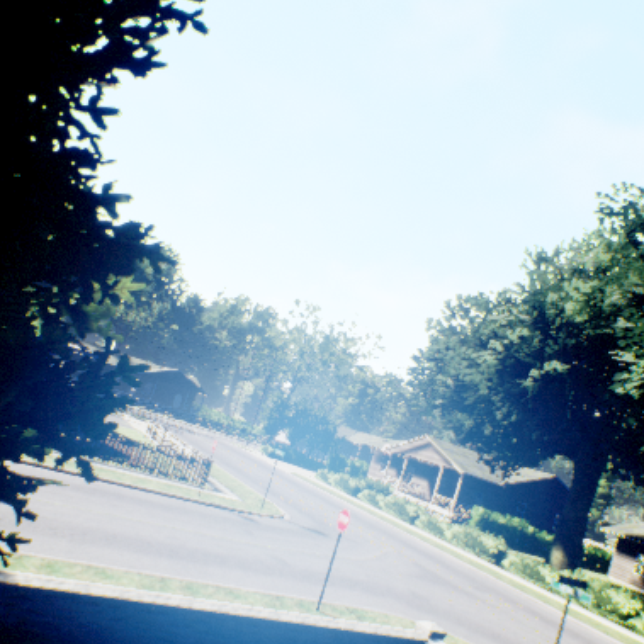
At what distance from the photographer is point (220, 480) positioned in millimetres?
26980

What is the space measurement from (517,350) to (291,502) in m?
14.1

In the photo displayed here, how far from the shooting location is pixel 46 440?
5.16m

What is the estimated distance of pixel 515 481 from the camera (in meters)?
45.4

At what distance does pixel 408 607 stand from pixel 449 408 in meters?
21.3

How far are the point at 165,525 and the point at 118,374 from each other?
10078 millimetres

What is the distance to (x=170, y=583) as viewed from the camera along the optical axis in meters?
10.3

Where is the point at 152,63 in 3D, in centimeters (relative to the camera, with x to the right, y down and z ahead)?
(-223, -330, 746)

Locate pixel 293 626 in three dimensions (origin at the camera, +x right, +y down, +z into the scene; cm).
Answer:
(-49, 509, 851)

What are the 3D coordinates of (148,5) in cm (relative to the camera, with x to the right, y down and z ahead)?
(-206, -366, 682)

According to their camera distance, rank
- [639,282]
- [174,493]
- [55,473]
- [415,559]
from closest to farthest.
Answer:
1. [55,473]
2. [174,493]
3. [415,559]
4. [639,282]

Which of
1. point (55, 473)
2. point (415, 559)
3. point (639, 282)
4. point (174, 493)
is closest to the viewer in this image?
point (55, 473)

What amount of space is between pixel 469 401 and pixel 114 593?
2662 cm

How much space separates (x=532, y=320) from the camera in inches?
1142

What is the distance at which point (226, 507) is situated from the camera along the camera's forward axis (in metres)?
20.3

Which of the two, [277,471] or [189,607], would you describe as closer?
[189,607]

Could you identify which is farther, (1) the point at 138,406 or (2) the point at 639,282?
(1) the point at 138,406

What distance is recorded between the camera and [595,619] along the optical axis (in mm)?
21253

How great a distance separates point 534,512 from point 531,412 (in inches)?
955

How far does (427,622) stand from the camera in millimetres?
9966

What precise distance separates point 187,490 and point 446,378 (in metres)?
19.4

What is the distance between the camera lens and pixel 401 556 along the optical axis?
2208 centimetres

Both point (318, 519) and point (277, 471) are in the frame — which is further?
point (277, 471)
